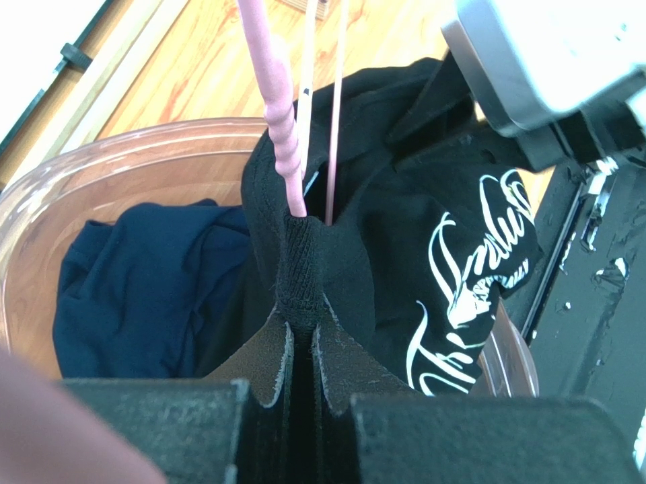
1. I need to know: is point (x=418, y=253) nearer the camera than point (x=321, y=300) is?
nope
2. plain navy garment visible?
yep
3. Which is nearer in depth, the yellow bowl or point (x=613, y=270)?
I can't answer that: there isn't a yellow bowl in the photo.
